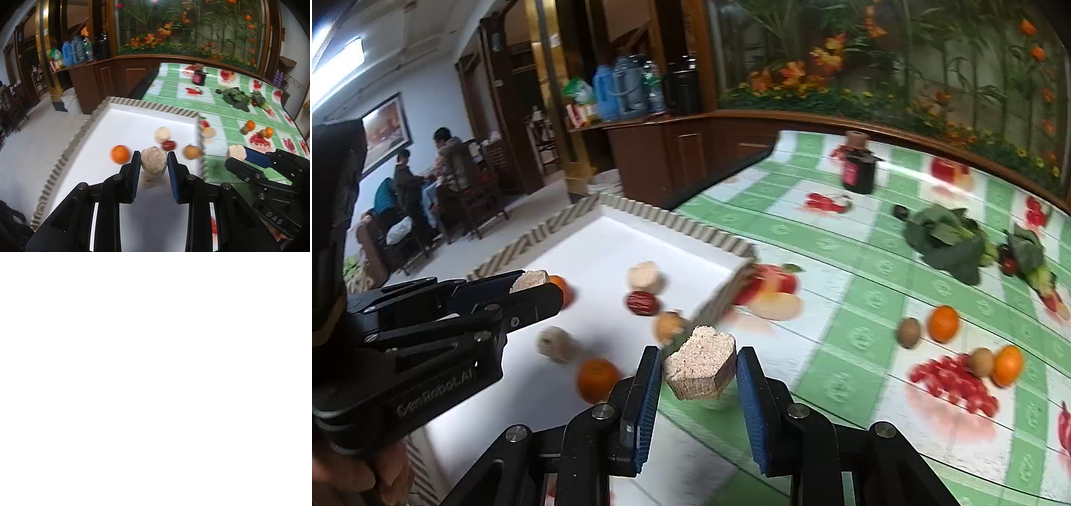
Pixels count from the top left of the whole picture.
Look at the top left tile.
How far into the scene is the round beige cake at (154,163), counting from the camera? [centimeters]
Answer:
10.9cm
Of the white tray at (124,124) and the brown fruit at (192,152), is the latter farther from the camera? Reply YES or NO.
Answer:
NO
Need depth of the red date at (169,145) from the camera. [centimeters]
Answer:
21.0cm
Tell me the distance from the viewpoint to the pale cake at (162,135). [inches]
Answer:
8.7in
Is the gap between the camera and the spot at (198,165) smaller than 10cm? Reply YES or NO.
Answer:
NO
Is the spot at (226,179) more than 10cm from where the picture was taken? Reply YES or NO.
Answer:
YES
